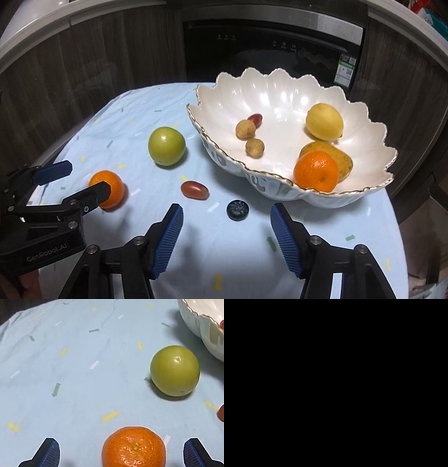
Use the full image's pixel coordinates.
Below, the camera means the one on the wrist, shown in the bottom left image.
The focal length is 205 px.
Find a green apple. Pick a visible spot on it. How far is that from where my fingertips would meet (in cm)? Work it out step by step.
Where the fingertips would meet: pixel (121, 440), depth ≈ 13.1 cm
Green apple: pixel (174, 370), depth ≈ 17.4 cm
Forward = object depth − fingertip depth = 17.4 − 13.1 = 4.3 cm
Right of the fingertips ≈ 4.6 cm
Down from the fingertips ≈ -4.9 cm
Straight-line distance = √(forward² + right² + down²) = √(4.3² + 4.6² + (-4.9)²) = 8.0 cm
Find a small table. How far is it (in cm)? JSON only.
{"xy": [44, 360], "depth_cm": 23.7}
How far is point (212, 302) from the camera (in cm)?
30.0
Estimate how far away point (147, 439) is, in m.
0.13
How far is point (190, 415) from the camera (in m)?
0.18
